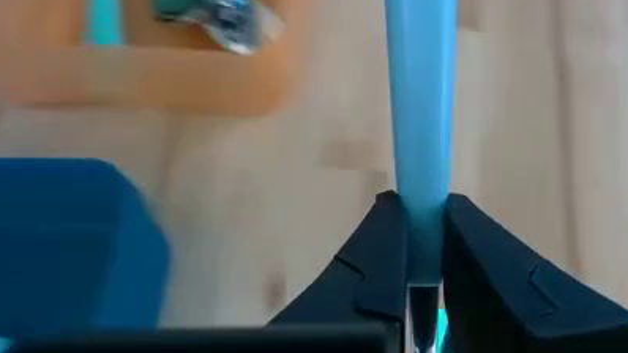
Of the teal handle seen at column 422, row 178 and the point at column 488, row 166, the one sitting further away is the point at column 488, row 166.
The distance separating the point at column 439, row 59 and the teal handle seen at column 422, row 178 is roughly 2.2 cm.
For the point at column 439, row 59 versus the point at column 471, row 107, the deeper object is the point at column 471, row 107.
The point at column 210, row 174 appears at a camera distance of 27.9 cm.
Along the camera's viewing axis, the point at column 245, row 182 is 27.5 cm out.
